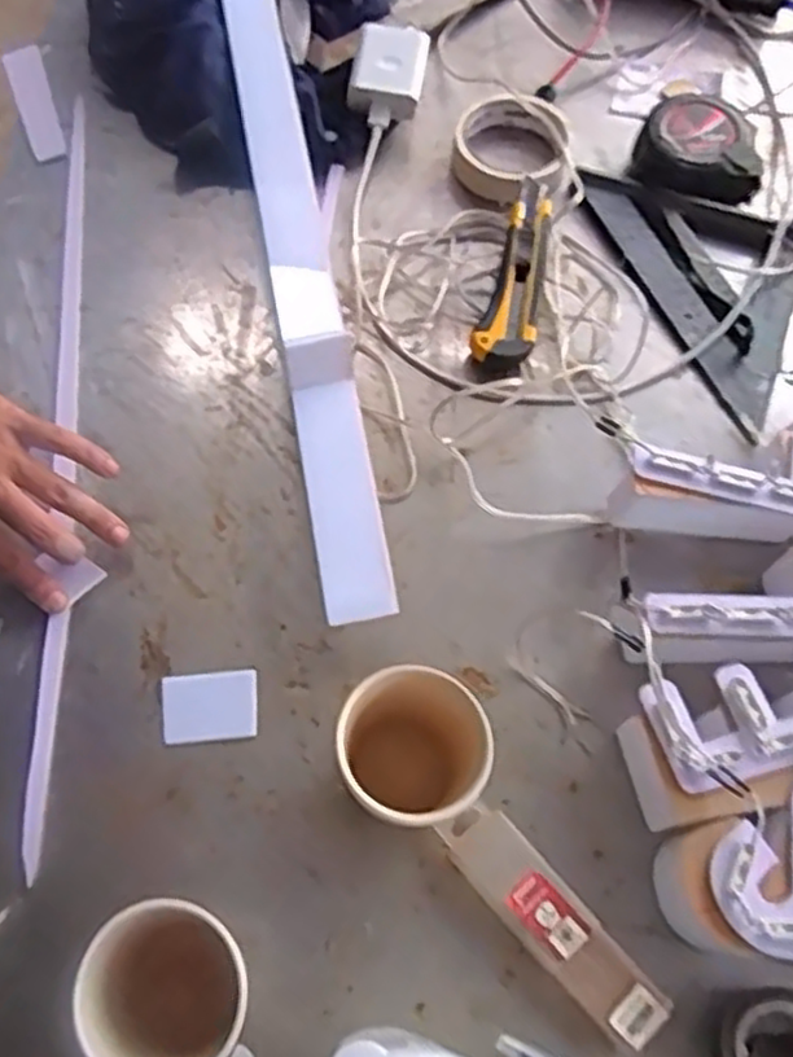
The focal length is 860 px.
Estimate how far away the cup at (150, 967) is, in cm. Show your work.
Opposite edges: (72, 985), (248, 985)
True span ≈ 8.2 cm
Span in the image = 248 - 72 = 176 px
Distance from the camera = focal length × true span / span in the image = 860 × 8.2 / 176 = 40.1 cm
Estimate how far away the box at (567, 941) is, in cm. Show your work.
Opposite edges: (457, 817), (653, 1036)
True span ≈ 15.2 cm
Span in the image = √((653 - 457)² + (1036 - 817)²) = 294 px
Distance from the camera = focal length × true span / span in the image = 860 × 15.2 / 294 = 44.5 cm
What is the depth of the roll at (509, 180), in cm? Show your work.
Opposite edges: (450, 155), (570, 155)
True span ≈ 9.4 cm
Span in the image = 570 - 450 = 120 px
Distance from the camera = focal length × true span / span in the image = 860 × 9.4 / 120 = 67.4 cm
